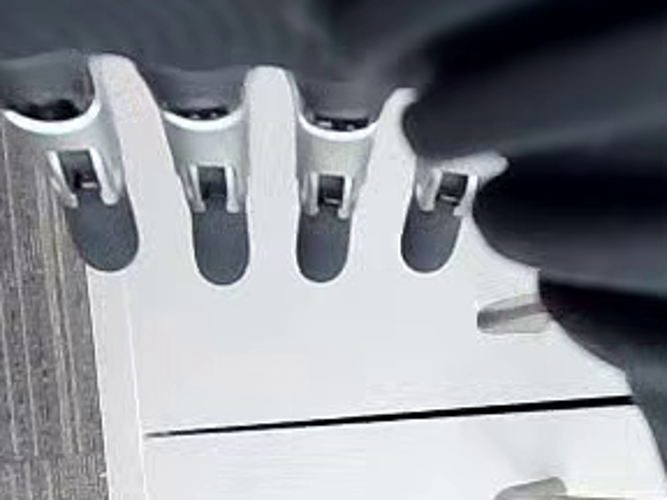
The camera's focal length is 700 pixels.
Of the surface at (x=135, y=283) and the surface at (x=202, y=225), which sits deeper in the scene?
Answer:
surface at (x=135, y=283)
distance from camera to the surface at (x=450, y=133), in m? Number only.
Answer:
0.067
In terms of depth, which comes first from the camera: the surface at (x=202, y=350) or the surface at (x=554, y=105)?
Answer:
surface at (x=554, y=105)
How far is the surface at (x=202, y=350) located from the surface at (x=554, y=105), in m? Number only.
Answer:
0.485
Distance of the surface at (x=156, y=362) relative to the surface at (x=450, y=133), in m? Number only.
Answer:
0.544
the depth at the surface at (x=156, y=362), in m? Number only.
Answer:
0.578
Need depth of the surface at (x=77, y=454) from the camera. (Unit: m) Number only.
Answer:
0.636
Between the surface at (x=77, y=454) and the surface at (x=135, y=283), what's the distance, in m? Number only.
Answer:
0.170
